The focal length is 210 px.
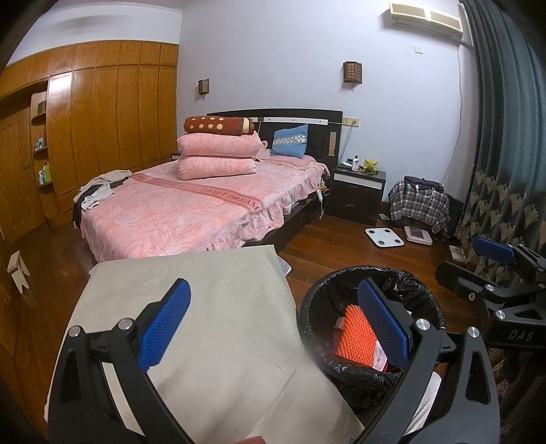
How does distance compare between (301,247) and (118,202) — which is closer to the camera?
(118,202)

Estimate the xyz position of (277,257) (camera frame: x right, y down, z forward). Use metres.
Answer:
(0.009, 0.099, 0.626)

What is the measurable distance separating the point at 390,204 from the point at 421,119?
3.158 feet

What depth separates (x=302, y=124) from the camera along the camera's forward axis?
211.3cm

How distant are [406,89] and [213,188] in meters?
2.04

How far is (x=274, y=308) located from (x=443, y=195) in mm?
1964

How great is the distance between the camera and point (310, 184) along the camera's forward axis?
5.647 feet

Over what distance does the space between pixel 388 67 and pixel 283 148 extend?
1481 millimetres

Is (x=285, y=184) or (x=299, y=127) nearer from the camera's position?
(x=285, y=184)

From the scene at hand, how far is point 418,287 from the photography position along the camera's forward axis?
41.9 cm

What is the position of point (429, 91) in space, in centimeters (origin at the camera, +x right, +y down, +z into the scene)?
(154.2, -132.0, 133.3)

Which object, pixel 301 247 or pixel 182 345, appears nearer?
pixel 182 345

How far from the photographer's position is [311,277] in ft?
4.09

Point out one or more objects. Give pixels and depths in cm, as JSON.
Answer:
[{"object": "black trash bin", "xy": [309, 307], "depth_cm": 40.8}, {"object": "pink-covered bed", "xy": [191, 202], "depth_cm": 108.3}, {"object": "dark nightstand", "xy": [358, 191], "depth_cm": 179.1}, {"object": "white scale", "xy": [385, 236], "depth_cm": 165.3}]

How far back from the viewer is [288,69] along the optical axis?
195.7cm

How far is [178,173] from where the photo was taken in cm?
146.8

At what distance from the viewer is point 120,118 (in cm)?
219.6

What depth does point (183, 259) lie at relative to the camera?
0.57m
